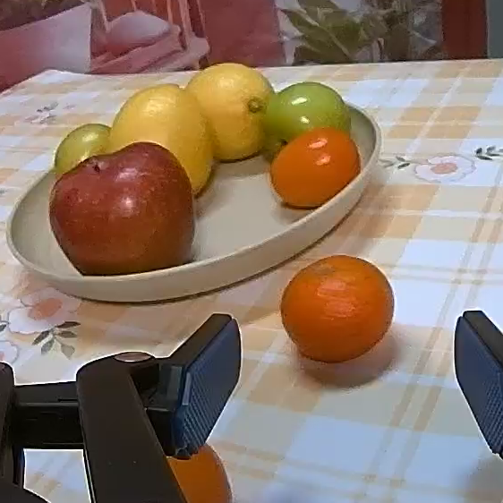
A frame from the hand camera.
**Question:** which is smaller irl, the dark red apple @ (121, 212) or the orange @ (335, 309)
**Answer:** orange

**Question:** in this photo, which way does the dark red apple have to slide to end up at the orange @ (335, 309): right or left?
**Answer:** right

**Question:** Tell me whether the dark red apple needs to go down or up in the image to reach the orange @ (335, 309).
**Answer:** down

